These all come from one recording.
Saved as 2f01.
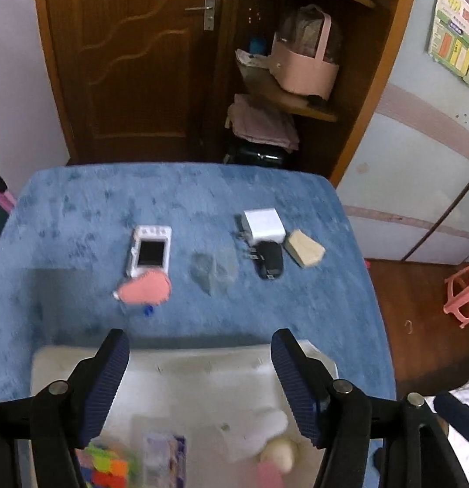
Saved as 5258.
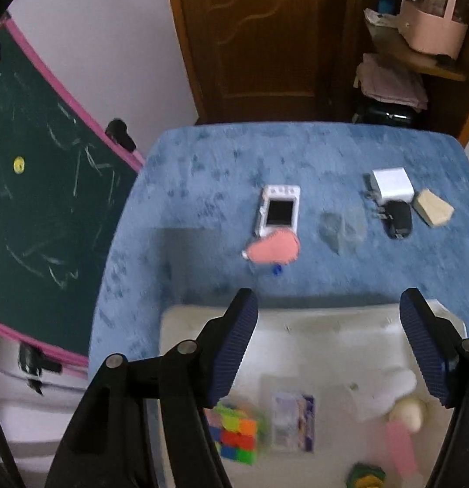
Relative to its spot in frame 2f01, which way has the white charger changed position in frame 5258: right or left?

right

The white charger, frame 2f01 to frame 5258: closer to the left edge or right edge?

right edge

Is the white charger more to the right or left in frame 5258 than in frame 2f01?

right

